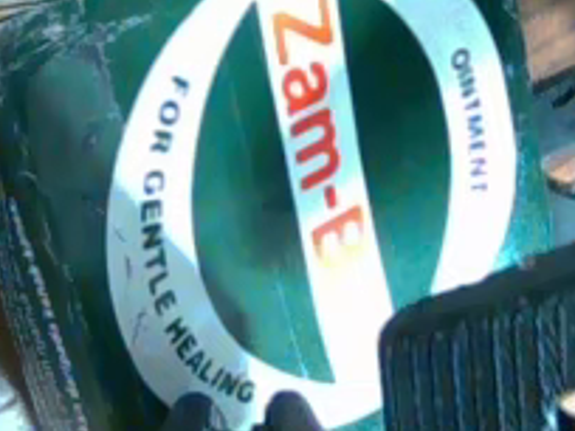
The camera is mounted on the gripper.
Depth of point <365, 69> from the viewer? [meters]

Approximately 0.094 m.

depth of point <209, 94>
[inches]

Approximately 3.3 in.

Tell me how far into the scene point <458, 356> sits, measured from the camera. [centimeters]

Approximately 8.3 cm.

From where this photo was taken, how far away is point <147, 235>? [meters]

Approximately 0.083 m.

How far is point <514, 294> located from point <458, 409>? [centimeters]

Approximately 1.2 cm.

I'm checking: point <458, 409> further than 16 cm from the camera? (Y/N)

N.

